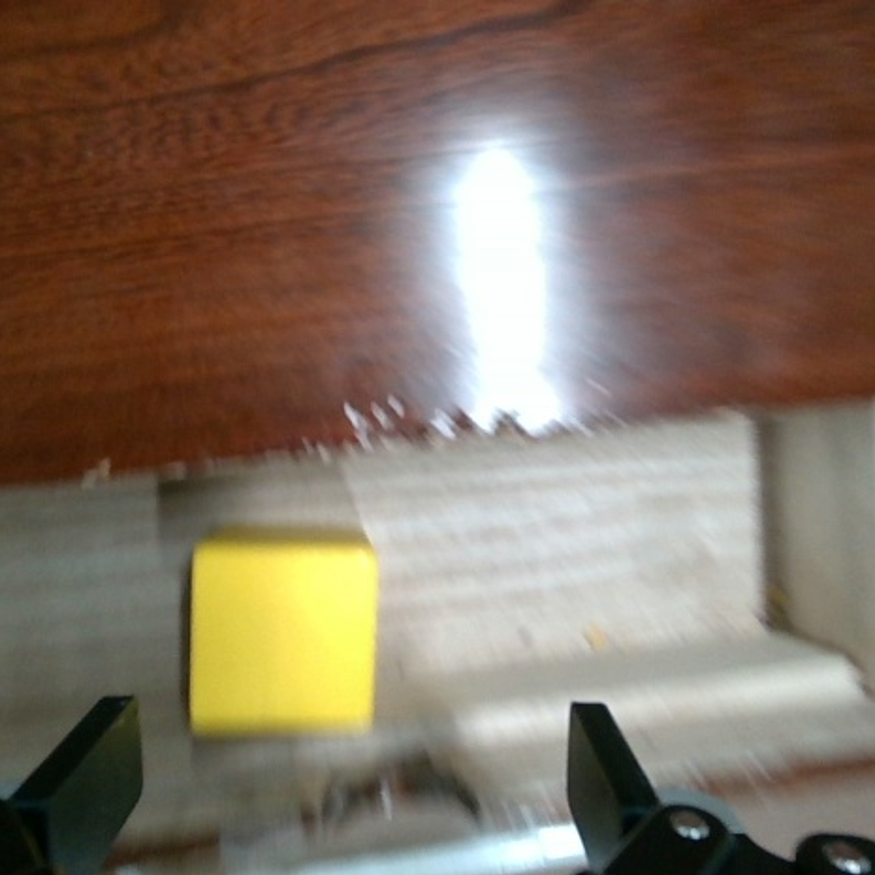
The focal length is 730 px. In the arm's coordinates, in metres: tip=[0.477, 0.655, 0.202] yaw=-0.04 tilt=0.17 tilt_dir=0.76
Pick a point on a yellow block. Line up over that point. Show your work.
Yellow block: pixel (281, 597)
Going straight down, the gripper lands at: (352, 665)
Gap right in the image: about -0.020 m
Gap up in the image: about 0.020 m
Image right, in the arm's axes = (cos(yaw), sin(yaw)) = (cos(-0.04), sin(-0.04)) = (0.999, -0.040)
Image up, in the arm's axes = (-sin(yaw), cos(yaw)) = (0.040, 0.999)
Move = gap right * image right + gap up * image up = -0.020 * (0.999, -0.040) + 0.020 * (0.040, 0.999) = (-0.019, 0.021) m
Goal = tip + move = (0.477, 0.655) + (-0.019, 0.021) = (0.458, 0.676) m
Length of the move = sqrt((-0.019)^2 + 0.021^2) = 0.028 m
Lined up before the move (within 0.02 m)? 0.028 >= 0.02, so no
